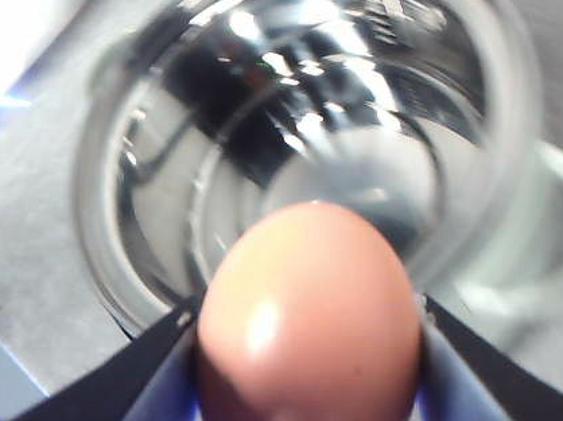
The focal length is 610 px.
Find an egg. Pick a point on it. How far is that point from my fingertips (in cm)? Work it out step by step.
Where the fingertips would meet: pixel (307, 311), depth ~ 13.4 cm
Egg: pixel (307, 363), depth ~ 9.7 cm
Forward = object depth - fingertip depth = 9.7 - 13.4 = -3.7 cm
Right of the fingertips ~ 0.0 cm
Down from the fingertips ~ 0.1 cm
Distance = sqrt(forward**2 + right**2 + down**2) = sqrt((-3.7)**2 + 0.0**2 + 0.1**2) = 3.7 cm
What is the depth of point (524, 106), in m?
0.250
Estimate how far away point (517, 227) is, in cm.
24.5
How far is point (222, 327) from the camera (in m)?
0.105
